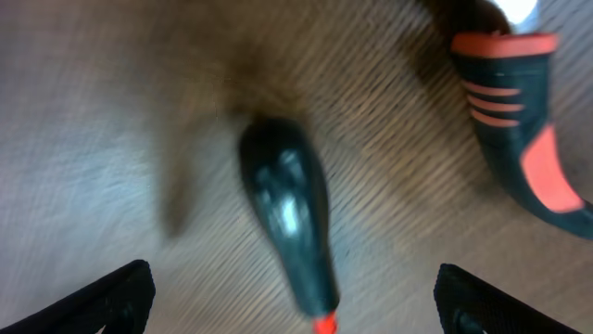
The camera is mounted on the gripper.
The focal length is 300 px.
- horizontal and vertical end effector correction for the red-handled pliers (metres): 0.045 right / 0.066 up
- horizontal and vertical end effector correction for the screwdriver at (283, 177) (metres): 0.002 left / 0.039 up
